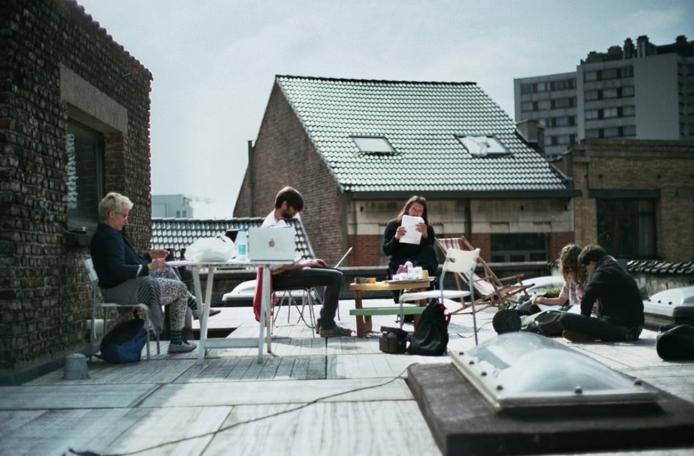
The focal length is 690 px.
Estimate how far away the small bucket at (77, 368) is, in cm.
542.6
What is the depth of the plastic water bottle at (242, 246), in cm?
662.7
